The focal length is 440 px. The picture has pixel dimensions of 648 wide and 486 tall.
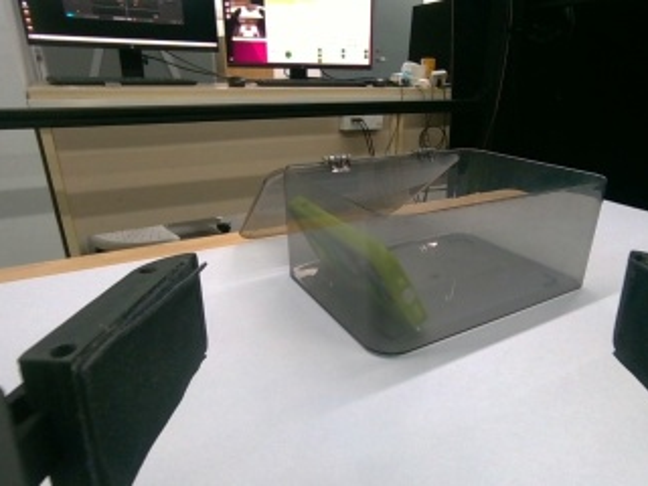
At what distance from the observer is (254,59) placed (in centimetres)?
179.3

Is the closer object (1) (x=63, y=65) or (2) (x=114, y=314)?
(2) (x=114, y=314)

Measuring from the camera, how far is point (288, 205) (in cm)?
37.2

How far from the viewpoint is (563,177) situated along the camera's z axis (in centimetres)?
36.9

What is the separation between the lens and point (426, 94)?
1.725 meters

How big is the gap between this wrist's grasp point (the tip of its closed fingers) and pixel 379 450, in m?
0.142

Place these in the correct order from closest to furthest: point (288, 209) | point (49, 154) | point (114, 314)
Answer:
point (114, 314)
point (288, 209)
point (49, 154)

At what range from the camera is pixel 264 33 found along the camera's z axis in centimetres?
176.5

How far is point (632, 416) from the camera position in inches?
9.00

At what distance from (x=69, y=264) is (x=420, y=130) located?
1531mm

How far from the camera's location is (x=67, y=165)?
1306mm

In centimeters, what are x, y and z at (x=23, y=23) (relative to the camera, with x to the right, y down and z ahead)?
(-96.3, -70.7, 148.1)

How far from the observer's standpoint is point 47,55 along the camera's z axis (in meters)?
1.878

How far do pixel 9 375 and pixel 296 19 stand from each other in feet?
5.862

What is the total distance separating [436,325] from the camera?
0.955ft

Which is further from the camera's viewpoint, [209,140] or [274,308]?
[209,140]

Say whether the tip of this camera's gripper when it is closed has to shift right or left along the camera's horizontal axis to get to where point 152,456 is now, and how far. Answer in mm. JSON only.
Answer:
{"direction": "left", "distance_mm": 102}

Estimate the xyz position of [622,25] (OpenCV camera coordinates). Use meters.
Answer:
(0.891, -0.651, 1.227)

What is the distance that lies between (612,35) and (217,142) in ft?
4.214

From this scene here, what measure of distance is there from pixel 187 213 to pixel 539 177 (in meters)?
1.311

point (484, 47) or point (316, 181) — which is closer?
point (316, 181)

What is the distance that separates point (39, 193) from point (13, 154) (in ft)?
0.377

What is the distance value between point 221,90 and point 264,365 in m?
1.291

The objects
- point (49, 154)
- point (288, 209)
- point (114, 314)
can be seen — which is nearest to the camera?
point (114, 314)

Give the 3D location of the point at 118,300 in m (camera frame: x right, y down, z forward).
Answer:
(-0.034, 0.009, 0.075)

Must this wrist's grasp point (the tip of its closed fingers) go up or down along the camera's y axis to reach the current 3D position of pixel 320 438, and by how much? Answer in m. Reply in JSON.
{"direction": "down", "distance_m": 0.093}

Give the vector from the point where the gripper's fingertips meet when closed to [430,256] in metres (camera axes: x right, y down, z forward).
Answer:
(0.046, 0.002, 0.155)
